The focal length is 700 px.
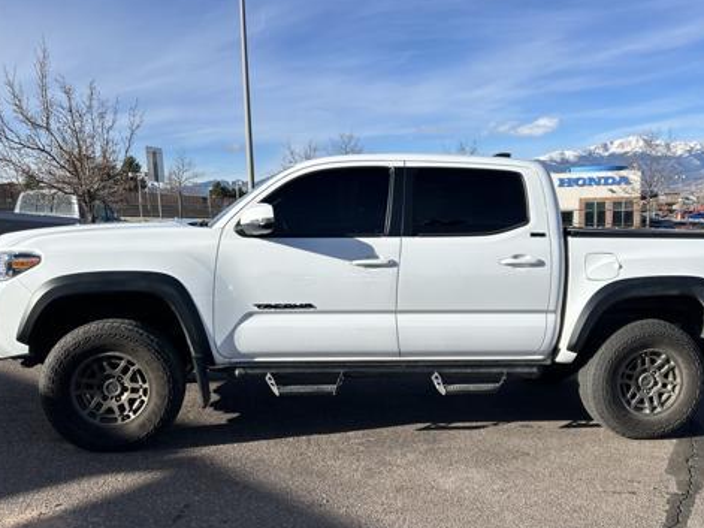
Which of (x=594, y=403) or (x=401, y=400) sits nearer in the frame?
(x=594, y=403)

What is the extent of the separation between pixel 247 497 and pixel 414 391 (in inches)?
103

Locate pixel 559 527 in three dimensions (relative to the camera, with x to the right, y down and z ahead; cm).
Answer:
(110, 139, 360)

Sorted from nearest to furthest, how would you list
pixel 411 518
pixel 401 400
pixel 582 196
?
pixel 411 518 → pixel 401 400 → pixel 582 196

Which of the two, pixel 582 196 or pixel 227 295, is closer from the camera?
pixel 227 295

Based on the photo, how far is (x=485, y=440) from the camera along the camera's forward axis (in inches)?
195

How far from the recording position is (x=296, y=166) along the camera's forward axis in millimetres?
4854

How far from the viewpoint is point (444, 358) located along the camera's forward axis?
480cm

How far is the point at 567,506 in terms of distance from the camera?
3.87m

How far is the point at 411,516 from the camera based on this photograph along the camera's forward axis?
12.1ft

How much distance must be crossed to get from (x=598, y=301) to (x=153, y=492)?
10.2ft

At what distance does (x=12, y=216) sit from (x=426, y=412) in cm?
1106

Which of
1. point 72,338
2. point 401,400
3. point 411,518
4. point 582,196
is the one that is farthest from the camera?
point 582,196

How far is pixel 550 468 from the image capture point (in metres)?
4.43

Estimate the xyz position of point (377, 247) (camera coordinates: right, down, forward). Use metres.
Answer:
(0.17, -0.11, 4.67)

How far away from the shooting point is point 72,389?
4.59 metres

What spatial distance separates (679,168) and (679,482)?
57484 mm

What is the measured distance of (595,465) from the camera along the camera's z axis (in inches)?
177

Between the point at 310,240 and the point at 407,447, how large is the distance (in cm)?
158

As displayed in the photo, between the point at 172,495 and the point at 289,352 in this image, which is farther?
the point at 289,352

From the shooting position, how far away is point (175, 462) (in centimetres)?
449

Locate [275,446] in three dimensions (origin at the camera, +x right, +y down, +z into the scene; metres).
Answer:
(-0.53, 1.26, 4.80)

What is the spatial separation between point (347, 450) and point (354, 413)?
0.87m
